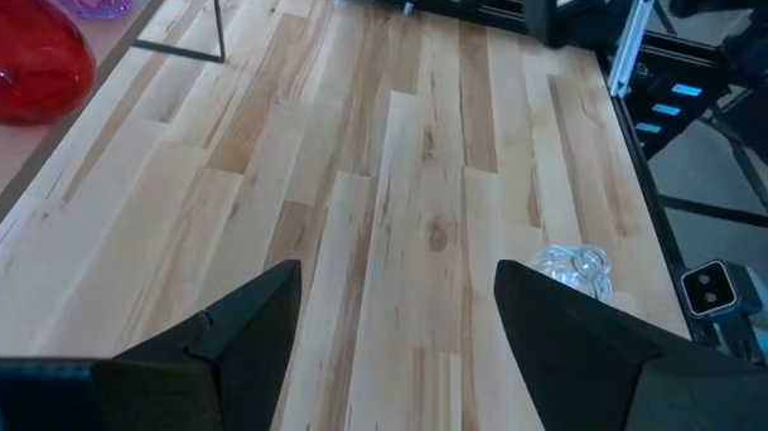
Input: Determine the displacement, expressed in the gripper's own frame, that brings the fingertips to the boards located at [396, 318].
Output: right by 14mm, down by 150mm, forward by 197mm
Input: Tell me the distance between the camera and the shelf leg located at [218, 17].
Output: 440mm
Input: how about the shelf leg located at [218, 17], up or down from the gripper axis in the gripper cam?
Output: up
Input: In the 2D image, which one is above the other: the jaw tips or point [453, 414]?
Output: the jaw tips
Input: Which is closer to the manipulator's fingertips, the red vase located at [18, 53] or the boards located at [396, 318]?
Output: the red vase
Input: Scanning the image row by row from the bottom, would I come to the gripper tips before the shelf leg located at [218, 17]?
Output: yes
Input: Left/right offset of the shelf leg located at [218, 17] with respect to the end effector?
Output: left by 172mm
